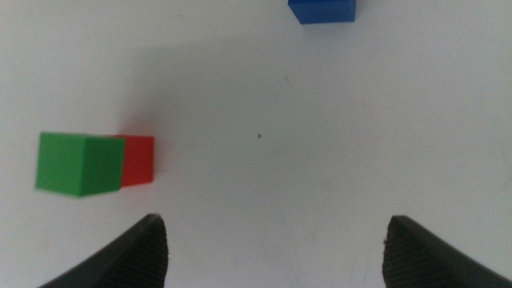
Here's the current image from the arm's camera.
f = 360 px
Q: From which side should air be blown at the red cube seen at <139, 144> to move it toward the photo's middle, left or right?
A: left
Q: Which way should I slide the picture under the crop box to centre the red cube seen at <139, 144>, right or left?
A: right
